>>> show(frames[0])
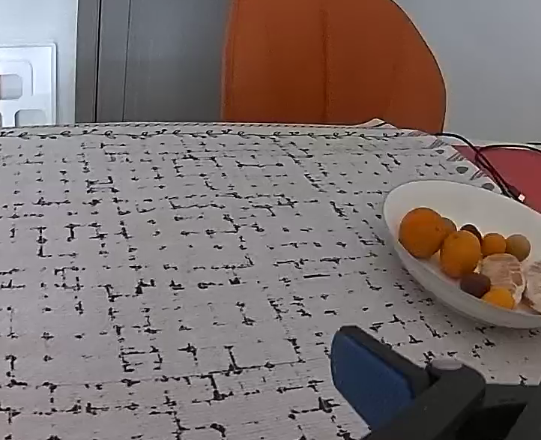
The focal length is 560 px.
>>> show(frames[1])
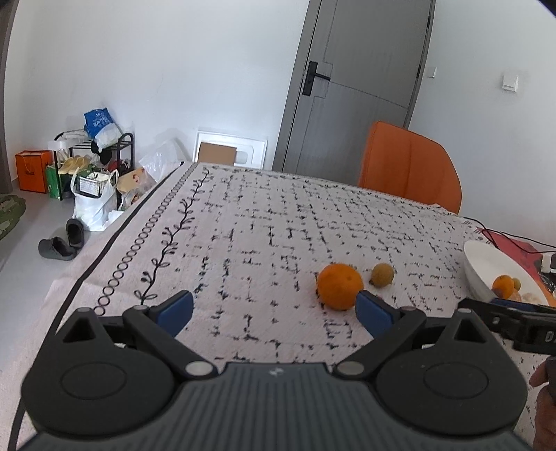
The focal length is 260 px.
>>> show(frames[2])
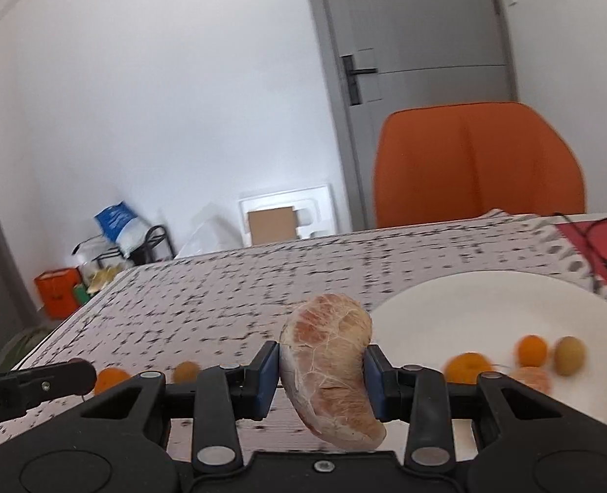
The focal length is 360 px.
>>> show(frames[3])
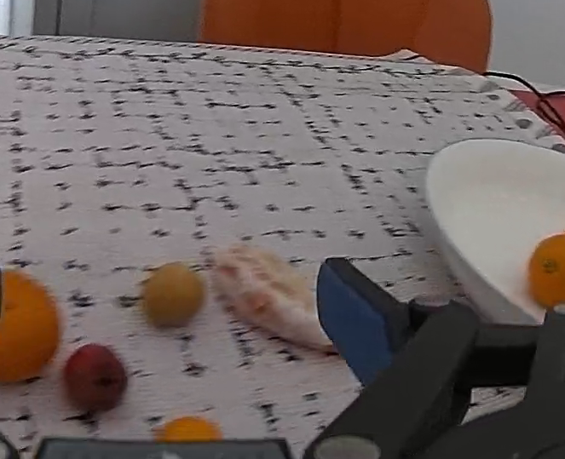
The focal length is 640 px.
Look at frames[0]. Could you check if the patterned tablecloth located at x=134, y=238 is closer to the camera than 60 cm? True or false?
True
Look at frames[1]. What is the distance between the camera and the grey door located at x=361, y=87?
About 144.7 cm
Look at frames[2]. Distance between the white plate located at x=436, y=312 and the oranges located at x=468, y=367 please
About 8.2 cm
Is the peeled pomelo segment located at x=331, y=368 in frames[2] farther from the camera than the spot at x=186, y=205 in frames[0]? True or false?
False
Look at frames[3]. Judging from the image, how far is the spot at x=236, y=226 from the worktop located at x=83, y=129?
About 12.0 cm
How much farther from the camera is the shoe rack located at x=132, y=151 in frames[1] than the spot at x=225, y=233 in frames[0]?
111.7 cm
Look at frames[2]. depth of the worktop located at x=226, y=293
About 43.0 cm
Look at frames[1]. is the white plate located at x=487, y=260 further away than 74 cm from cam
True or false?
False
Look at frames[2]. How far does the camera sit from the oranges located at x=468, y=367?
About 19.1 cm
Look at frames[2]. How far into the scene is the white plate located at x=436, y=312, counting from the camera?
About 27.1 cm
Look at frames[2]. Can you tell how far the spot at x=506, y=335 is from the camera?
About 24.2 cm
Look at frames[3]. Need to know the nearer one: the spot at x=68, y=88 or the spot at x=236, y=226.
The spot at x=236, y=226
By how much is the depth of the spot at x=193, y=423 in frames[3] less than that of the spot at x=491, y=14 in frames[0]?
102.8 cm
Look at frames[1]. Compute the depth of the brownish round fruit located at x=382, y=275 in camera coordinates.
About 25.5 cm
